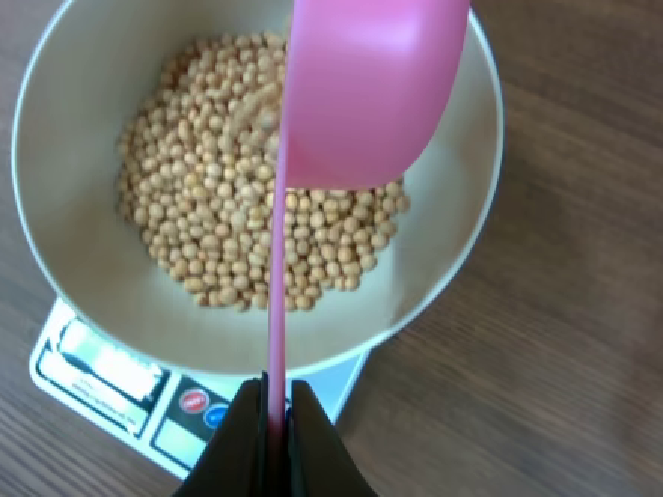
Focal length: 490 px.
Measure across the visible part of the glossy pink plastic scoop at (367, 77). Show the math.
True size ≈ 3.5 cm
Edge pixels: (286, 69), (451, 86)
Apparent size = √((451 - 286)² + (86 - 69)²) = 166 px
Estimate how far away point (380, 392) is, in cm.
24.0
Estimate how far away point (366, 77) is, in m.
0.097
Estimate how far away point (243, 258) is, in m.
0.212
